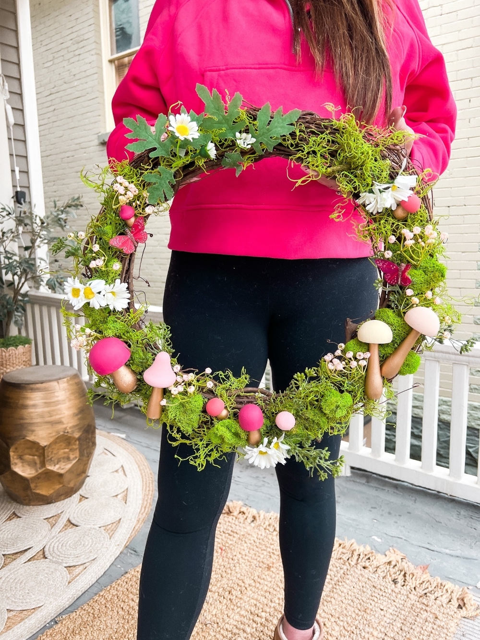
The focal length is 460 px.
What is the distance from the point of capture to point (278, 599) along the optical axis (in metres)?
1.17

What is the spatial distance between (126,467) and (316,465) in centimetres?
138

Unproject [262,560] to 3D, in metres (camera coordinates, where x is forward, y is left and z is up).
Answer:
(1.31, -0.06, -0.69)

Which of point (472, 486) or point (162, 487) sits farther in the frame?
point (472, 486)

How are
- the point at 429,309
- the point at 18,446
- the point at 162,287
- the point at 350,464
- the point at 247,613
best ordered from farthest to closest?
the point at 162,287 > the point at 350,464 > the point at 18,446 > the point at 247,613 > the point at 429,309

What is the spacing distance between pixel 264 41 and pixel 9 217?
2274mm

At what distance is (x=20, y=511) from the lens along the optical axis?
5.09ft

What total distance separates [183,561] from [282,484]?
22cm

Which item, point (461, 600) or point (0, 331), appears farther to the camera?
point (0, 331)

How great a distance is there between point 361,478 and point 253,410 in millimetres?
1375

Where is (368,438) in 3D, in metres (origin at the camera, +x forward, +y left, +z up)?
(2.74, -0.77, -0.71)

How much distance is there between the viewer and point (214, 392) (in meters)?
0.65

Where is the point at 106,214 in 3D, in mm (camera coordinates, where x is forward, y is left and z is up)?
(672, 196, 155)

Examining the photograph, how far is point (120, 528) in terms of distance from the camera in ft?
4.77

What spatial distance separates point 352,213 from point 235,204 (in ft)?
0.55

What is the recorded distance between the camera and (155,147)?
631mm

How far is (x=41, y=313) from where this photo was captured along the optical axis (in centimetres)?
288

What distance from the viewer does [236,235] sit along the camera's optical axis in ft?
2.07

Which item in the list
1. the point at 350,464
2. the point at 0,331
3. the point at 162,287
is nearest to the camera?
the point at 350,464

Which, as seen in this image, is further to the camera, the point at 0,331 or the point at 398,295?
the point at 0,331

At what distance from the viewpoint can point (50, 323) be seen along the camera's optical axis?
2846 mm

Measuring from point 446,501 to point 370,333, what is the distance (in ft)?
4.43

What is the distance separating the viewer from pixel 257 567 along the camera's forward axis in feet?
4.22
